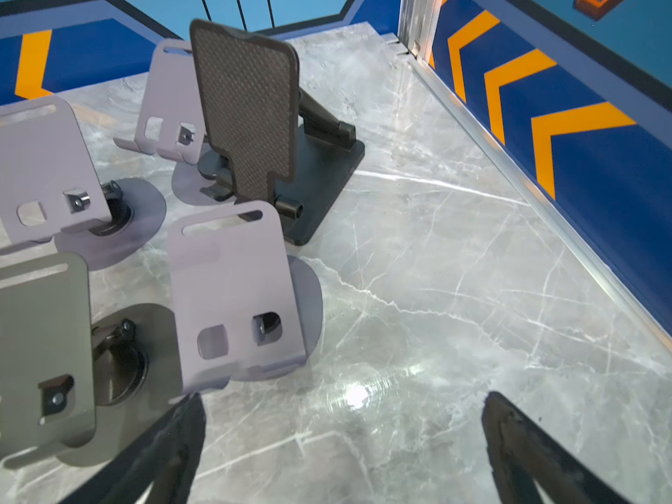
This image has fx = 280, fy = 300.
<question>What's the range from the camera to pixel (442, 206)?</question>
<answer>9.3 in</answer>
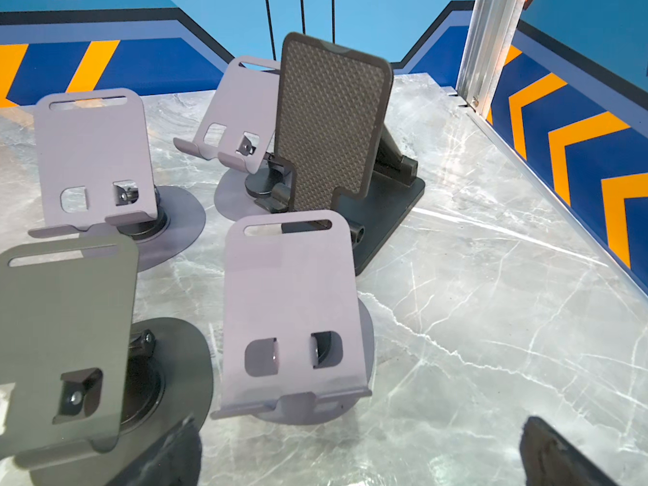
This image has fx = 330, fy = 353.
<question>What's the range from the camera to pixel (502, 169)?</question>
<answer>11.7 in</answer>
